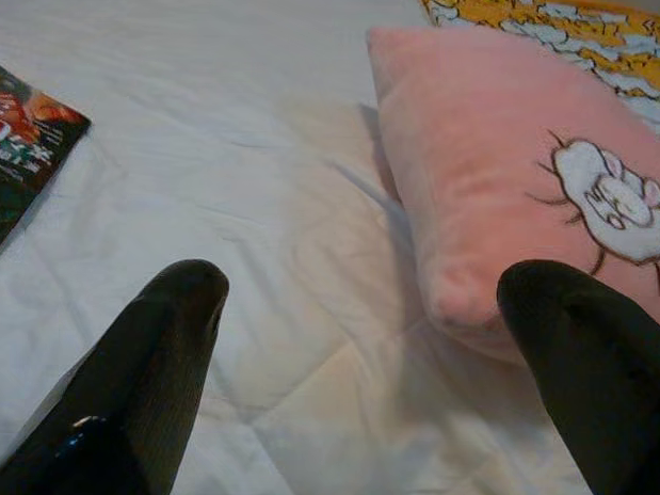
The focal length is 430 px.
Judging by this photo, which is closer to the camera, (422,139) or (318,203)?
(422,139)

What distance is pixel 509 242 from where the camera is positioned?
0.21 metres

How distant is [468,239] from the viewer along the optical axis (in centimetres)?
22.2

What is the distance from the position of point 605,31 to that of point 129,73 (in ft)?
3.45

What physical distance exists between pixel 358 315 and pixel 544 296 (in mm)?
229

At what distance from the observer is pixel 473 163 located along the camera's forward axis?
0.26m

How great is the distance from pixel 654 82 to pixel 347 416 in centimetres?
89.1

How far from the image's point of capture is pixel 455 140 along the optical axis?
0.928 ft

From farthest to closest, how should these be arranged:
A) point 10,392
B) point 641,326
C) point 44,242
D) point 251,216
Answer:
point 251,216, point 44,242, point 10,392, point 641,326

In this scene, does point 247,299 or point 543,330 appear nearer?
point 543,330

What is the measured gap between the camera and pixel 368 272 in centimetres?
33.8

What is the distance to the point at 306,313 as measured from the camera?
0.30 meters

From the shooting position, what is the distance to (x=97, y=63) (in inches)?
20.13

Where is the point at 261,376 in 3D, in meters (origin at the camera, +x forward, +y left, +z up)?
(0.274, 0.043, -0.081)

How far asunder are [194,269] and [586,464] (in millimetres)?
84

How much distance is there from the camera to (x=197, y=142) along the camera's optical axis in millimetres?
427

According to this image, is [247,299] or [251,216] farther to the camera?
[251,216]

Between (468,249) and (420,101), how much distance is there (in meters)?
0.17

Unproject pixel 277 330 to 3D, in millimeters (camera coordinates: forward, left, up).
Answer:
(292, 35, -56)

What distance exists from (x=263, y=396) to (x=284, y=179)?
0.21 meters

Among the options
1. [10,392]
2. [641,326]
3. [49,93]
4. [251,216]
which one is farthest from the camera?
[49,93]

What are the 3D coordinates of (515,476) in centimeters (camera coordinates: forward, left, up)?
(26.4, -11.2, -13.9)

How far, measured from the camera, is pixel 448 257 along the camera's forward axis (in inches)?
8.74
